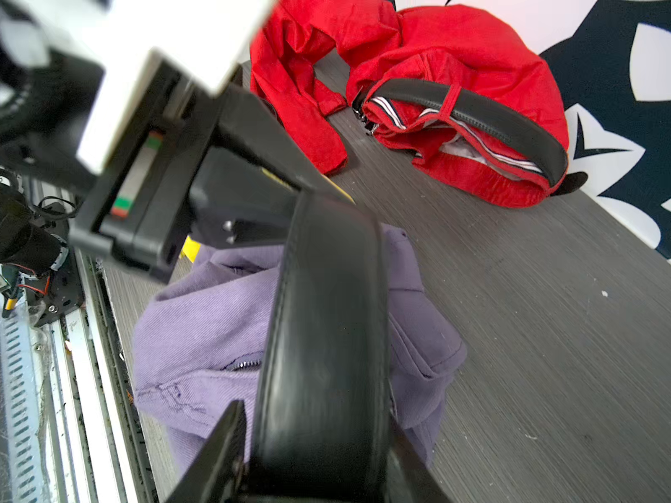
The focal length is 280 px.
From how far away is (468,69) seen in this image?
0.423m

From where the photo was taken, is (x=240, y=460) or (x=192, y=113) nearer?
(x=240, y=460)

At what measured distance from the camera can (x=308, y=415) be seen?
71 millimetres

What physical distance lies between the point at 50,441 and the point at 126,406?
0.091m

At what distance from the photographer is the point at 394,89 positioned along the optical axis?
39.7cm

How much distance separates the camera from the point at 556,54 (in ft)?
1.504

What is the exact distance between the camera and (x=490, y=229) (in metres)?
0.445

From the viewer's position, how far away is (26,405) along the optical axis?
324 millimetres

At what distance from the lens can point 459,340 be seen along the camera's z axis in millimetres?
318

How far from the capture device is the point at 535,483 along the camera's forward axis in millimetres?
315

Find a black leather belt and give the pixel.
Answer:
[326,327]

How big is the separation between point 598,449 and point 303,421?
1.374 ft

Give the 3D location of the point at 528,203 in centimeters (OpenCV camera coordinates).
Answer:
(26.4, -6.2, 42.0)

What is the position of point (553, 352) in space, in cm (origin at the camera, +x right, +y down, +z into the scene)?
(26.5, 11.6, 37.2)

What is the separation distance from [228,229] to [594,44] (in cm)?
55.8

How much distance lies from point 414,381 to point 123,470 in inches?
13.69

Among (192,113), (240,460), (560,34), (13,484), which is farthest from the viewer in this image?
(560,34)

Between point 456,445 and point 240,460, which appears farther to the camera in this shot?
point 456,445
